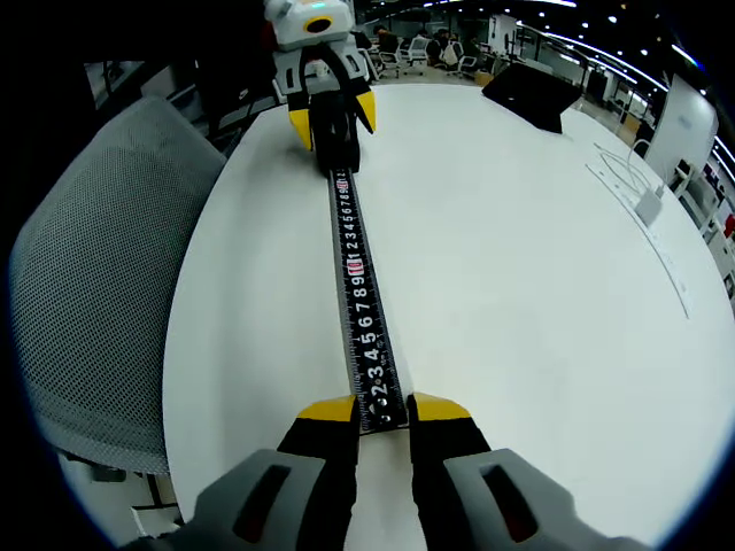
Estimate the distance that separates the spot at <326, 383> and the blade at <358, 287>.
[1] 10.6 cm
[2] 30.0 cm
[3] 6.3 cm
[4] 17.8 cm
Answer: 3
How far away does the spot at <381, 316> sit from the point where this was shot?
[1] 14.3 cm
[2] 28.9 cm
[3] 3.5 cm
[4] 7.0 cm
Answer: 1
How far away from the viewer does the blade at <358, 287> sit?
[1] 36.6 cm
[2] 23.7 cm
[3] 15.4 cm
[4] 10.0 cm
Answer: 3
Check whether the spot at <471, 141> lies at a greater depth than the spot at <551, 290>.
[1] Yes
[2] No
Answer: 1
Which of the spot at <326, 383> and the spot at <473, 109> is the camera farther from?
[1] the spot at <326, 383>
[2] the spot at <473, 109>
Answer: 2
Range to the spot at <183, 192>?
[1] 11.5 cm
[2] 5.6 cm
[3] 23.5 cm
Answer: 3
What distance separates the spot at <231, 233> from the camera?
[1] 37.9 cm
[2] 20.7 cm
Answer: 2
